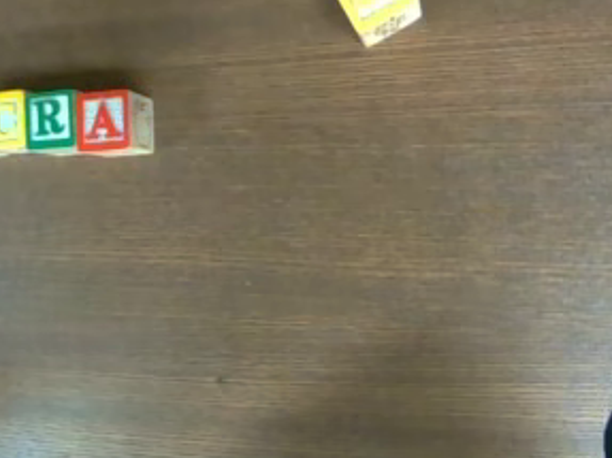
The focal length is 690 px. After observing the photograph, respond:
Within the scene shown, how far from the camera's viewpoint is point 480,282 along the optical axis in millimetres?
336

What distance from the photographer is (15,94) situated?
0.34 m

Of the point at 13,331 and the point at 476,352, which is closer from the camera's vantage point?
the point at 476,352

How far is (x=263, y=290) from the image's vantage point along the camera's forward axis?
356mm

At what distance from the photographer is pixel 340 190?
1.138 ft

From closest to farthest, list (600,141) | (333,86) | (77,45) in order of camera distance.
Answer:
(600,141) → (333,86) → (77,45)

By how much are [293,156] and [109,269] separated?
0.389 ft

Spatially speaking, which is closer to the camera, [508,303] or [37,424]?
[508,303]

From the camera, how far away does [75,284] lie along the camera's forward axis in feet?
1.23

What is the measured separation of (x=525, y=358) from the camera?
33.4 cm

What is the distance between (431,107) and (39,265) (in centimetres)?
22.9

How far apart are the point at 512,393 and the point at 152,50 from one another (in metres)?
0.25

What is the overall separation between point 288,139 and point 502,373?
14.9cm

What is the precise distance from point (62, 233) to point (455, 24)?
0.767ft

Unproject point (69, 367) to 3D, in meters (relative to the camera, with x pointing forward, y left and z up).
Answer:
(0.378, 0.133, -0.078)

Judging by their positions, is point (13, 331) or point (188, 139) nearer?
point (188, 139)

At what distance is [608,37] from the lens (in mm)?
323

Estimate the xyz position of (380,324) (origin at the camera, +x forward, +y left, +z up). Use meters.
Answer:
(0.345, -0.035, -0.046)

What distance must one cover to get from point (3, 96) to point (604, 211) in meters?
0.29

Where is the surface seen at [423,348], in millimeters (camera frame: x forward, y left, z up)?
(342, -54, -56)

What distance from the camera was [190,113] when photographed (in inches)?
14.19

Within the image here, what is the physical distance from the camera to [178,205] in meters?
0.36

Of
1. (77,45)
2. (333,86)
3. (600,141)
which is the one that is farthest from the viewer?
(77,45)
